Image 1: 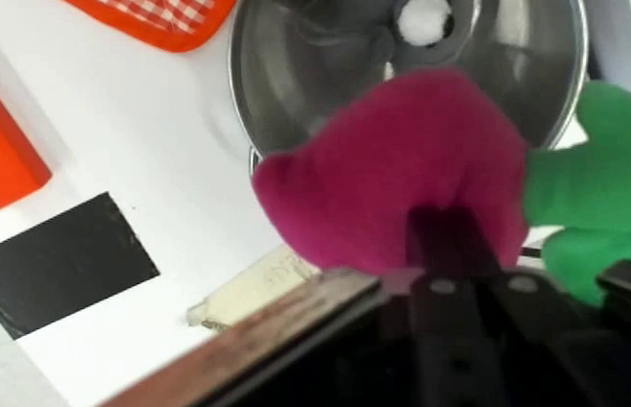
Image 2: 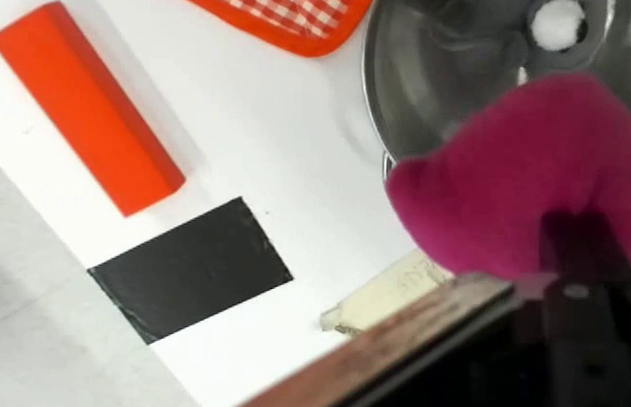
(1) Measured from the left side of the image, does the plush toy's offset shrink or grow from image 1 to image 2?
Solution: Grow.
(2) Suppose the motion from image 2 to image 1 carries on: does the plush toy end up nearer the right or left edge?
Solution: Left.
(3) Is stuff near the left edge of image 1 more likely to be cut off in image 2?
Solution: No.
